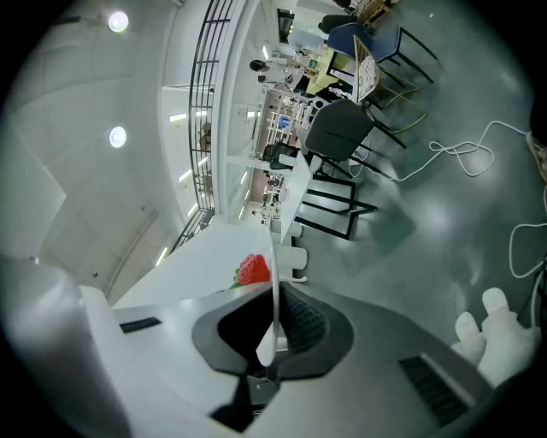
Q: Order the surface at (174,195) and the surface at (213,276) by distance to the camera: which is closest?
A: the surface at (213,276)
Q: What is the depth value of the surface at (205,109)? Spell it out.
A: two hundred eighty-eight centimetres
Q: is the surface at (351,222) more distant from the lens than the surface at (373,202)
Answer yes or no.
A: yes
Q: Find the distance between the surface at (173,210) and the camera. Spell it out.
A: five hundred thirty-nine centimetres
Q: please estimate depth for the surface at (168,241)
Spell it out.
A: five hundred eighty-seven centimetres
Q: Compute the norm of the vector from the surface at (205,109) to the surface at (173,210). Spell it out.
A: four hundred eighty-one centimetres
